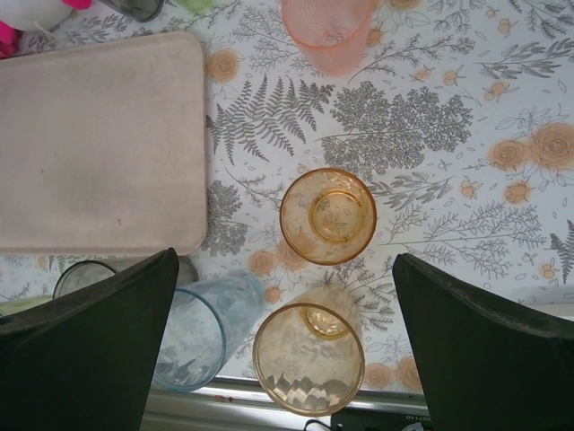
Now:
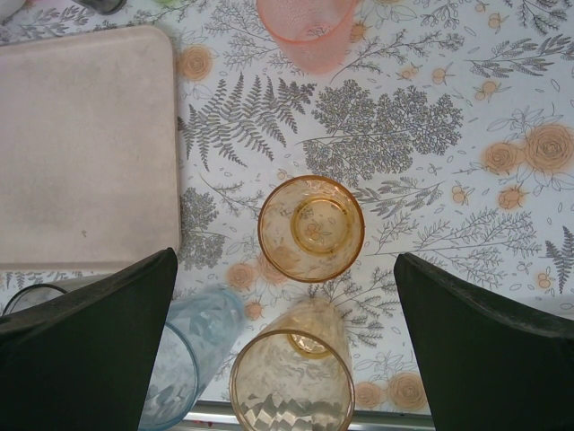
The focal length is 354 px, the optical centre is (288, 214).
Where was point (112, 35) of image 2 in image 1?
[148, 40]
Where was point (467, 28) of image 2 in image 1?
[478, 32]
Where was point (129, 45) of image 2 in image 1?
[163, 49]
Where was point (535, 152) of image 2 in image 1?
[542, 149]
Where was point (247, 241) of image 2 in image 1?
[268, 230]
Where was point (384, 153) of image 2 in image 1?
[397, 150]
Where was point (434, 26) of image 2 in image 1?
[446, 31]
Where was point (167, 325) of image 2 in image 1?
[198, 298]
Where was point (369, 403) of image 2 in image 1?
[380, 383]
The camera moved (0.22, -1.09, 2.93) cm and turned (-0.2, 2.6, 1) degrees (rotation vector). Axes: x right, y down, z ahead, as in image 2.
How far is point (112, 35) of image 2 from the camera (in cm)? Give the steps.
Match in image 1: (148, 40)
Lens distortion: small
Without the rotation = (148, 40) rotated by (0.2, -2.6, -1) degrees = (126, 38)
Shift in x = 126 − 112 = 14 px
Pixels from centre = 126 − 288 = -162 px
Depth = (focal length × move right − pixels from centre × move ahead) / shift = (354 × 0.22 − (-162) × 2.93) / 14 = (77.88 − (-474.66)) / 14 = 552.54 / 14 = 39.5 cm
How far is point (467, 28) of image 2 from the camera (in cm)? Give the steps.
Match in image 1: (478, 32)
Lens distortion: small
Without the rotation = (478, 32) rotated by (0.2, -2.6, -1) degrees = (455, 31)
Shift in x = 455 − 467 = -12 px
Pixels from centre = 455 − 288 = 167 px
Depth = (focal length × move right − pixels from centre × move ahead) / shift = (354 × 0.22 − 167 × 2.93) / (-12) = (77.88 − 489.31) / (-12) = -411.43 / (-12) = 34.3 cm
